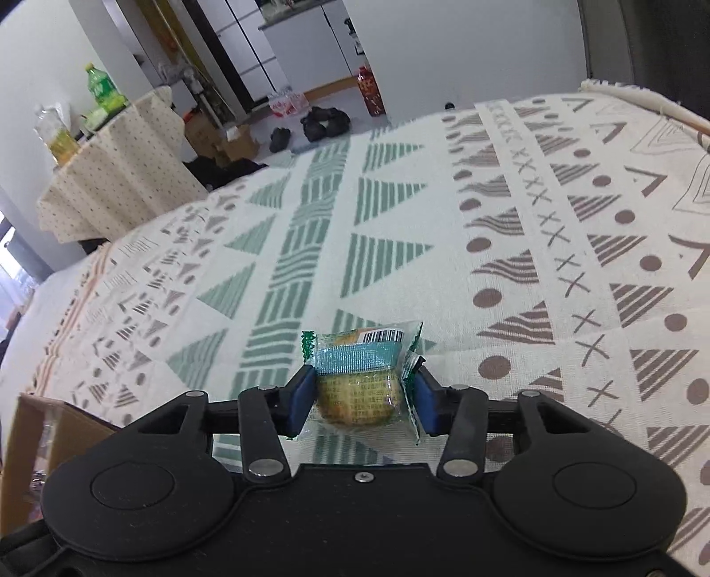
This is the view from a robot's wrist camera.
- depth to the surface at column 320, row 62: 199.4 centimetres
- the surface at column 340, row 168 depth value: 37.1 centimetres
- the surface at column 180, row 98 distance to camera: 212.5 centimetres
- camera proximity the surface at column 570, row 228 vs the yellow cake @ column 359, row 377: the yellow cake @ column 359, row 377
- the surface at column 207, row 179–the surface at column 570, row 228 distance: 140.3 centimetres
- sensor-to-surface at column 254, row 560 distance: 3.4 centimetres
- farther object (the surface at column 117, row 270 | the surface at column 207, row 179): the surface at column 207, row 179
